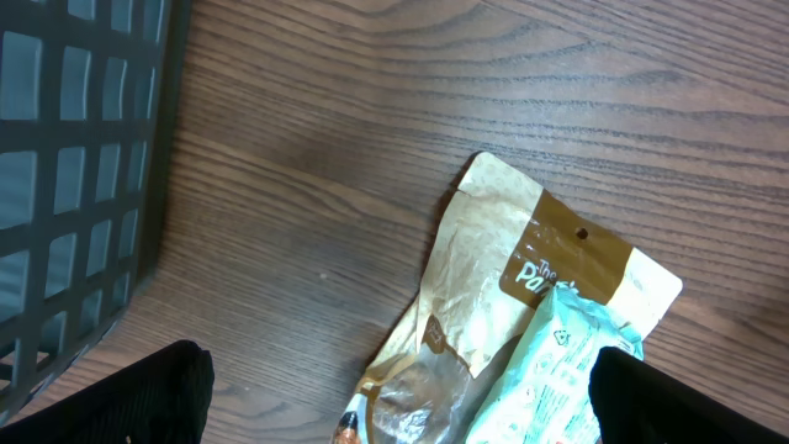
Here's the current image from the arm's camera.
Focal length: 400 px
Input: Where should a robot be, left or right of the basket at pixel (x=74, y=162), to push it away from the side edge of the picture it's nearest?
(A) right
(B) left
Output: B
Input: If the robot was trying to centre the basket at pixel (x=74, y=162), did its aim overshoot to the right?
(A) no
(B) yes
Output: B
